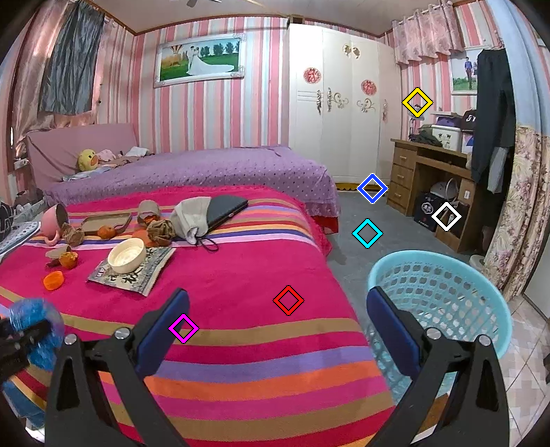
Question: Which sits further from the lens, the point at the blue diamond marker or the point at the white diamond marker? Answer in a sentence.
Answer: Ranking the point at the white diamond marker and the point at the blue diamond marker by depth, the farther comes out as the point at the blue diamond marker.

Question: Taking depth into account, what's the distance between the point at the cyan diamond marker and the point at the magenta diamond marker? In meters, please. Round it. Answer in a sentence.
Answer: In the real scene, the point at the cyan diamond marker and the point at the magenta diamond marker are separated by 1.5 metres, point to point.

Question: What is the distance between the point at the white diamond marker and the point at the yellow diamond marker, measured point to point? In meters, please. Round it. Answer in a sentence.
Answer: Measured point to point, the point at the white diamond marker and the point at the yellow diamond marker are 1.7 metres apart.

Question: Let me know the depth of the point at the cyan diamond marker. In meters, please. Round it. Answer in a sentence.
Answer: From the viewpoint of this photo, the point at the cyan diamond marker is 1.5 metres away.

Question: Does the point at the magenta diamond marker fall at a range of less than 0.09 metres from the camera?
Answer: no

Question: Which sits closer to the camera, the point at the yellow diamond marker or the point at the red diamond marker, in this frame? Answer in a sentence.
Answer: Between the point at the red diamond marker and the point at the yellow diamond marker, the nearer to the camera turns out to be the point at the red diamond marker.

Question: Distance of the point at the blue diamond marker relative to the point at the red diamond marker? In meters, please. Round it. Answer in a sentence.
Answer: A string stretched from the point at the red diamond marker to the point at the blue diamond marker would measure 2.8 metres.

